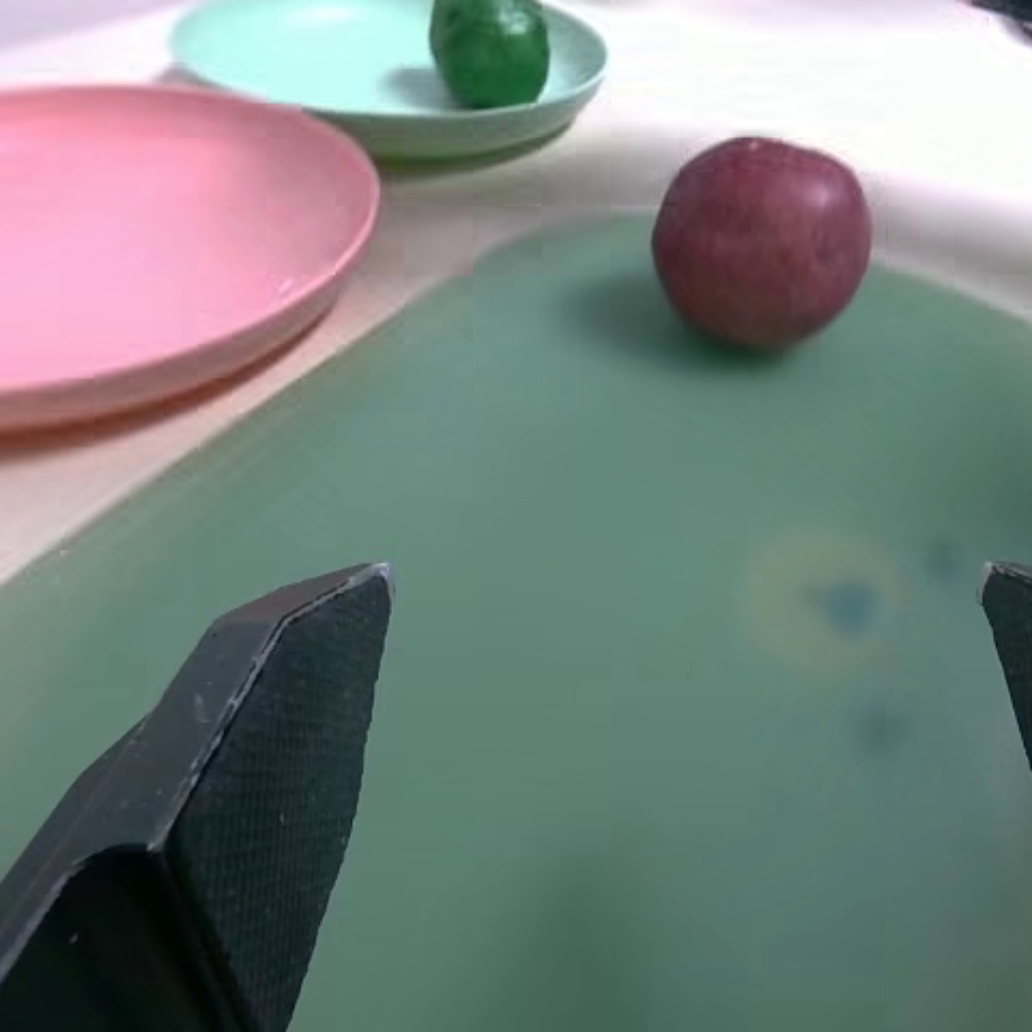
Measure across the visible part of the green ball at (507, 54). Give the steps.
Actual size ≈ 5.1 cm
Edge pixels: (433, 54), (549, 54)
Apparent size = 549 - 433 = 116 px
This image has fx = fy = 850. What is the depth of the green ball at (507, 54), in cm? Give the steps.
Depth = focal length * actual size / apparent size = 850 * 5.1 / 116 = 37.4 cm
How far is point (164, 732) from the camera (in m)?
0.064
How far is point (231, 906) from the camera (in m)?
0.062
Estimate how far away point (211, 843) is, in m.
0.060
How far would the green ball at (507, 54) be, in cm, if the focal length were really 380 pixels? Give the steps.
Depth = focal length * actual size / apparent size = 380 * 5.1 / 116 = 16.7 cm
